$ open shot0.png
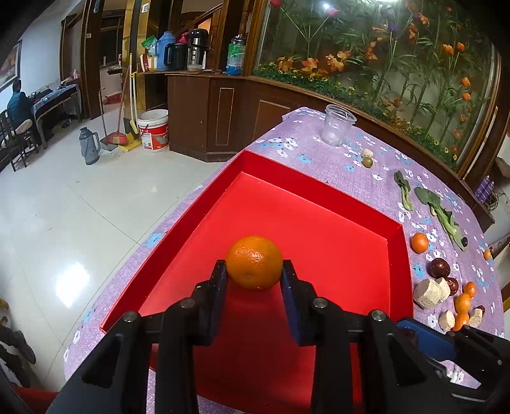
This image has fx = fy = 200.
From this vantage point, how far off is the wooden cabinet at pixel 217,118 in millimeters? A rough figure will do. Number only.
1309

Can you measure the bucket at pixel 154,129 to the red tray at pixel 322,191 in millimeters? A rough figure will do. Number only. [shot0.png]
1667

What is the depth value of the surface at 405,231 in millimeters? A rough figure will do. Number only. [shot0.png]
252

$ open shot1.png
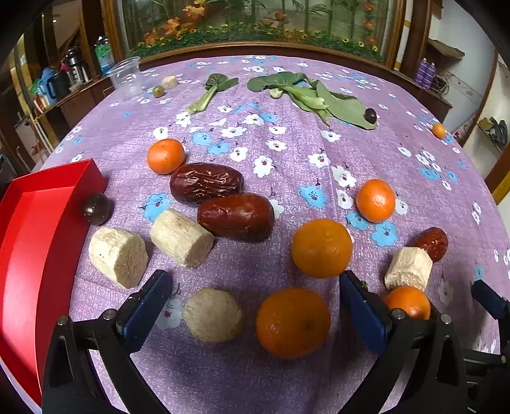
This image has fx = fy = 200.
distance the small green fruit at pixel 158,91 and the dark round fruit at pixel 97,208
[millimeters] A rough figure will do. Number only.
254

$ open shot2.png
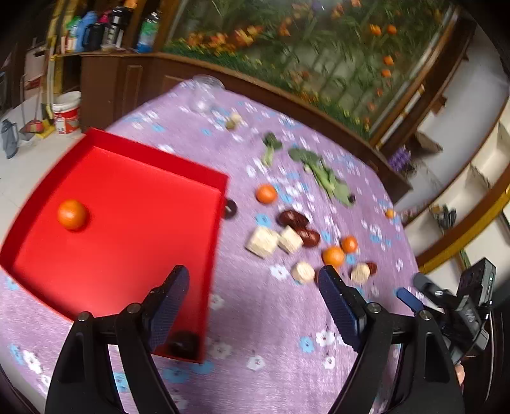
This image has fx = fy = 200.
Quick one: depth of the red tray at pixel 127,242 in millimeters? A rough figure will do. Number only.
178

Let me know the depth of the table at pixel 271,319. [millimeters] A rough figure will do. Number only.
200

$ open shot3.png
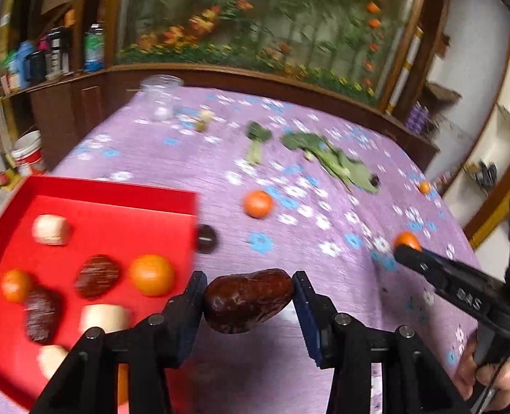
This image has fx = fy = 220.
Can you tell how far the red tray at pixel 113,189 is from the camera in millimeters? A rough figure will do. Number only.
200

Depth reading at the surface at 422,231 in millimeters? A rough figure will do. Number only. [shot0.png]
256

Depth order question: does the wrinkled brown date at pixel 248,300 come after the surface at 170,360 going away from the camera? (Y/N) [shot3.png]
Y.

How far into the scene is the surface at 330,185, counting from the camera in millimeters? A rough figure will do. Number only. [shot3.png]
342

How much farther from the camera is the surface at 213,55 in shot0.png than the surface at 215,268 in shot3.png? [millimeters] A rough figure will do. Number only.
878

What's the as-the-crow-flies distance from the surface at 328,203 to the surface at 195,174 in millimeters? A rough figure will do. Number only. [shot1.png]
98

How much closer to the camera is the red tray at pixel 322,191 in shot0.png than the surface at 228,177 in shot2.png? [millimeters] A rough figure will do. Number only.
39

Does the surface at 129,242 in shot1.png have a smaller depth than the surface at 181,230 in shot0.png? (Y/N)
Y.

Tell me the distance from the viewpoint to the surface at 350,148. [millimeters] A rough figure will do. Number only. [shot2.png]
1367

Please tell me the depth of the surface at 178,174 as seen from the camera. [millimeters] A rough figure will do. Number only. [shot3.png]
285

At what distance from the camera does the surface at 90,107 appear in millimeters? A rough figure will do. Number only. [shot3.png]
987

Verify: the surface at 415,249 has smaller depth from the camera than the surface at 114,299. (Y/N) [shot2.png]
N.

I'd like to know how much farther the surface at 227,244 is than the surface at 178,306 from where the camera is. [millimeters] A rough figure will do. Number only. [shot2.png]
146

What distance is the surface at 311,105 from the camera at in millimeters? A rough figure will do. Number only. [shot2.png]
1188

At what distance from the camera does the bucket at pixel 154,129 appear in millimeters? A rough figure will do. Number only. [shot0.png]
1411

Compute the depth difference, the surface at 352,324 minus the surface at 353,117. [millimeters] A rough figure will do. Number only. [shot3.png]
-1217

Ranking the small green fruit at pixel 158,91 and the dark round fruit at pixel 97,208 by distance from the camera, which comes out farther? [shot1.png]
small green fruit

